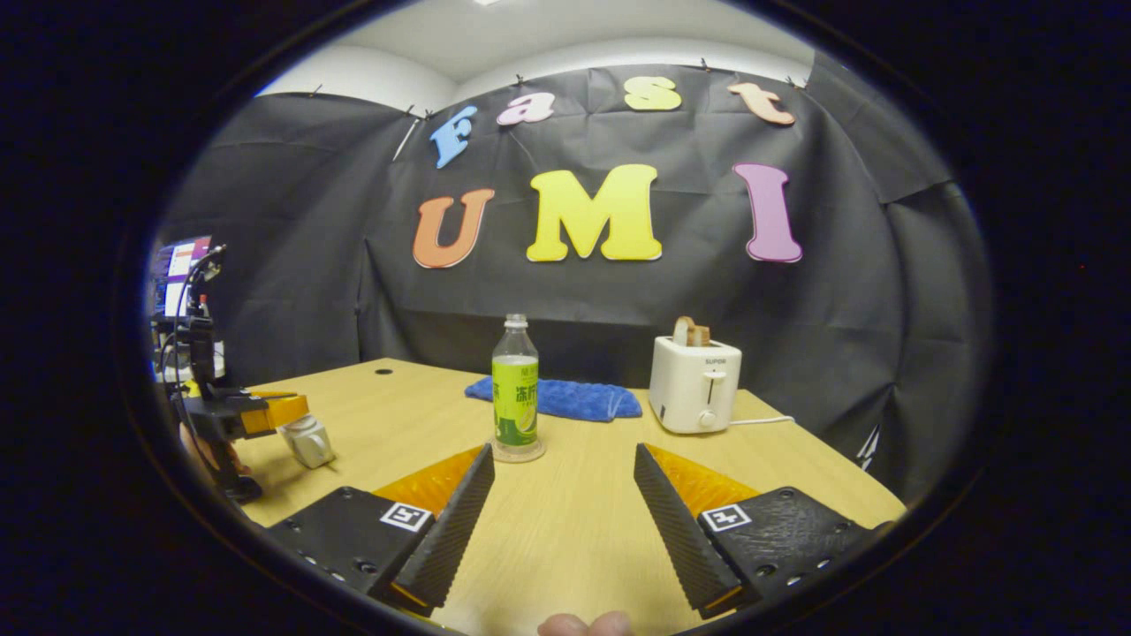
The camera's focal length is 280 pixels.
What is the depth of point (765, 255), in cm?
51.4
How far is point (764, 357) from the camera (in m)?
0.56
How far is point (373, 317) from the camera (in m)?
0.95
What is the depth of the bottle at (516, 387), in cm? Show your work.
Real span: about 6.0 cm
Opposite edges: (492, 389), (537, 386)
Span in pixels = sqrt((537 - 492)^2 + (389 - 386)^2) = 45 px
Distance = focal length * real span / span in pixels = 280 * 6.0 / 45 = 37.3 cm
